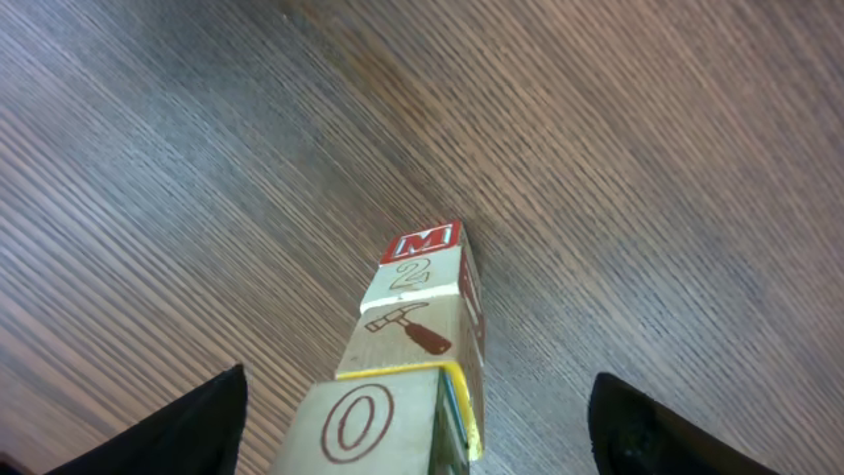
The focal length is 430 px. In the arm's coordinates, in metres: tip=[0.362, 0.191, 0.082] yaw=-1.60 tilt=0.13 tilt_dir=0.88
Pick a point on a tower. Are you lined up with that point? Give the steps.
Tower: pixel (412, 314)
Where the gripper would land: (440, 244)
Error right in the image ≈ -0.004 m
Error up in the image ≈ 0.006 m (as if seen from straight overhead; perspective puts the point's pixel below the landing spot)
Image right, in the arm's axes = (cos(yaw), sin(yaw)) = (cos(-1.60), sin(-1.60)) = (-0.029, -1.000)
Image up, in the arm's axes = (-sin(yaw), cos(yaw)) = (1.000, -0.029)
Move = error right × image right + error up × image up = -0.004 × (-0.029, -1.000) + 0.006 × (1.000, -0.029) = (0.006, 0.004) m
Goal = tip + move = (0.362, 0.191) + (0.006, 0.004) = (0.368, 0.195) m
Length of the move = √(0.006² + 0.004²) = 0.007 m
Lined up (within 0.02 m)? 0.007 < 0.02, so yes
